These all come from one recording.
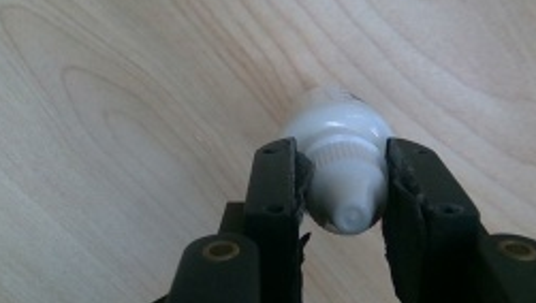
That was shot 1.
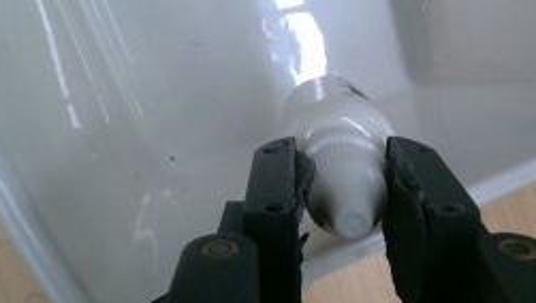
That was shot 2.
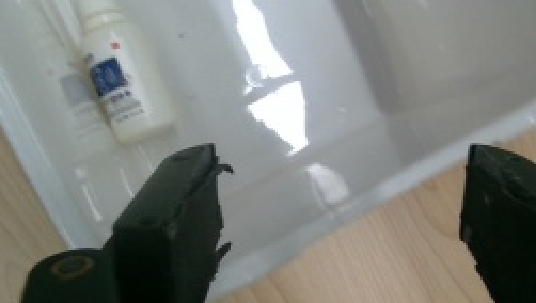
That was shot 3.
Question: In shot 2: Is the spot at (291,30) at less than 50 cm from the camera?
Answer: Yep

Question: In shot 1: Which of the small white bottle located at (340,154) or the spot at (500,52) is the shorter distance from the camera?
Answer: The closer one is the small white bottle located at (340,154).

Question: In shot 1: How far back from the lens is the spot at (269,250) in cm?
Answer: About 8 cm from the camera.

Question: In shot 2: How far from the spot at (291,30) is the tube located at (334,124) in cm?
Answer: About 12 cm apart.

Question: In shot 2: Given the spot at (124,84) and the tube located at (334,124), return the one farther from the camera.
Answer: The spot at (124,84) is the farther one.

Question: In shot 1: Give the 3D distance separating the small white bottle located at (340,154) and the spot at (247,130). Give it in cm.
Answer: Roughly 9 cm.

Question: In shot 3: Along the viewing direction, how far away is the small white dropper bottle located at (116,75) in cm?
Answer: It's 24 cm away.

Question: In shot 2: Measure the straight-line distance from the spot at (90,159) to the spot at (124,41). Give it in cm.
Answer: About 6 cm apart.

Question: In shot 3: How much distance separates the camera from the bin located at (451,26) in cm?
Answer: That's 23 cm.

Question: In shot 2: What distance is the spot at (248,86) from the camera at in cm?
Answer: Depth: 22 cm.

